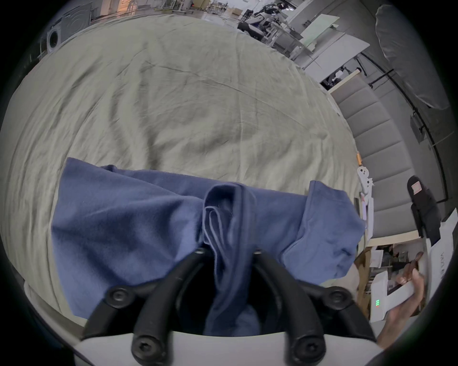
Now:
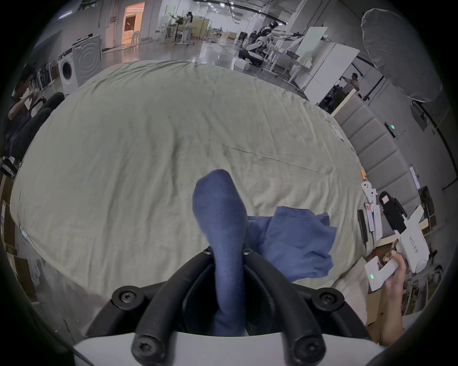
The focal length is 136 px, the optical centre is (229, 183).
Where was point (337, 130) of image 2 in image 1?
[333, 105]
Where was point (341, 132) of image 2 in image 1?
[338, 109]
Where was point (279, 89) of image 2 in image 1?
[269, 48]
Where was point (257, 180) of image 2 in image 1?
[184, 105]
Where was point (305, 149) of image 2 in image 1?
[290, 98]
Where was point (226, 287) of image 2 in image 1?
moved
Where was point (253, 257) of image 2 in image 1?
on the gripper
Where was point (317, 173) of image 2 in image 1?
[305, 129]
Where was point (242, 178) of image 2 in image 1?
[154, 99]
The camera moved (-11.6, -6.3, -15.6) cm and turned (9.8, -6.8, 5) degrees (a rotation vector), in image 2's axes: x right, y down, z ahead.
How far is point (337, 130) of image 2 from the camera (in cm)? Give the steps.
In image 1: (333, 105)
Lens distortion: too large to triangulate
Depth ≈ 76.8 cm
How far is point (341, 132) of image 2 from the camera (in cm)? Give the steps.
In image 1: (338, 109)
Lens distortion: too large to triangulate
Depth ≈ 80.6 cm
